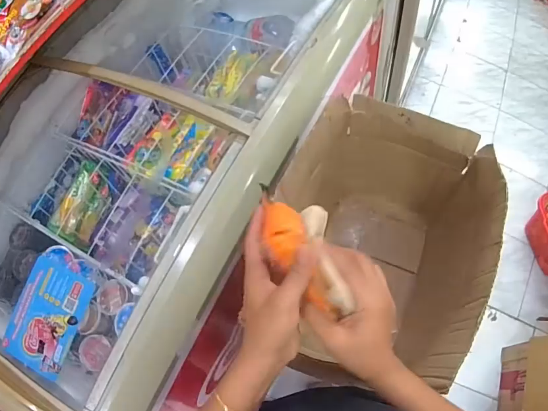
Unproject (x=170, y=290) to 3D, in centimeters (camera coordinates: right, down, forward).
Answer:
(-14.4, 11.6, 53.9)

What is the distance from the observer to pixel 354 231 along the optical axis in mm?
923

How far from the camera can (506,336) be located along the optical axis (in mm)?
1217

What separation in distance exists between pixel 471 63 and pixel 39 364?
2071 mm

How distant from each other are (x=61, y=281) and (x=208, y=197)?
26.7 cm

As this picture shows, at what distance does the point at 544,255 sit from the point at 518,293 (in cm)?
17.8

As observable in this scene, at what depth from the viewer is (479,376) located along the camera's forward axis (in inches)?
45.18

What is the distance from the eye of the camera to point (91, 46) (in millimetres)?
876

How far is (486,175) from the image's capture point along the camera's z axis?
23.40 inches

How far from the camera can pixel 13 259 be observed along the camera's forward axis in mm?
822

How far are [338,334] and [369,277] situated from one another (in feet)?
0.203

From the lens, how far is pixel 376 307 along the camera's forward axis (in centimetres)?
35.4

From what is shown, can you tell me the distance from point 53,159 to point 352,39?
0.767 m

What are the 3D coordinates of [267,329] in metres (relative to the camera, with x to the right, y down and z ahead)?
(-0.006, 0.102, 0.321)

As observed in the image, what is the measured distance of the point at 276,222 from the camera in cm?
35.4

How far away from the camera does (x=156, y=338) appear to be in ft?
1.706

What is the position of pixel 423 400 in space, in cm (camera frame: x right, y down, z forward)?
(14.6, 18.6, 34.1)
